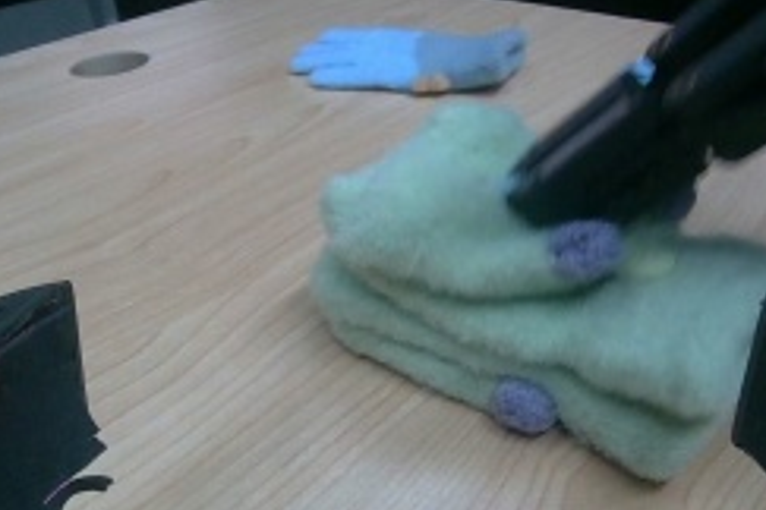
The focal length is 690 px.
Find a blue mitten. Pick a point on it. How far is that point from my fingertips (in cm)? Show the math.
Where the fingertips would meet: at (405, 335), depth ≈ 11.4 cm
Blue mitten: at (357, 58), depth ≈ 38.4 cm
Forward = object depth - fingertip depth = 38.4 - 11.4 = 27.0 cm
Right of the fingertips ≈ -0.3 cm
Down from the fingertips ≈ -13.8 cm
Distance = √(forward² + right² + down²) = √(27.0² + (-0.3)² + (-13.8)²) = 30.3 cm
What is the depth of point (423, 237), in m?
0.167
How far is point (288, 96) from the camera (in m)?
0.368
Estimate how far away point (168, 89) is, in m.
0.387
